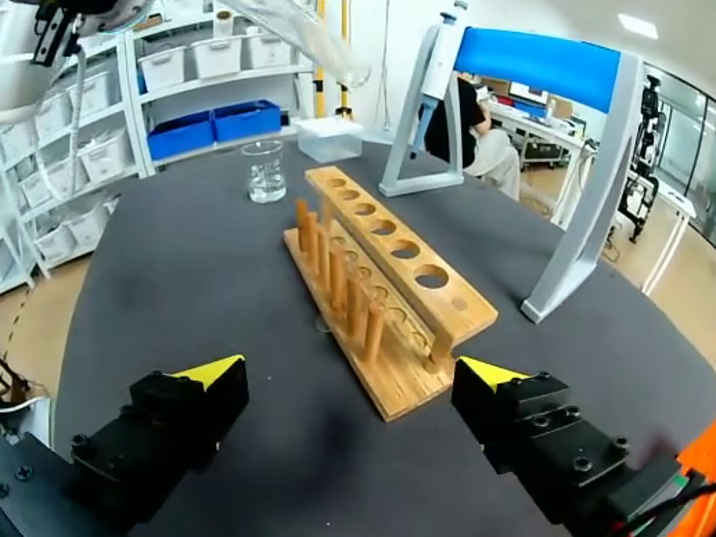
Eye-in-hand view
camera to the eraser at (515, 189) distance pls I'd need a view that shows the eraser, and this one doesn't.
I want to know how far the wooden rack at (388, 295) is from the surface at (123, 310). I'd say 0.290 meters.
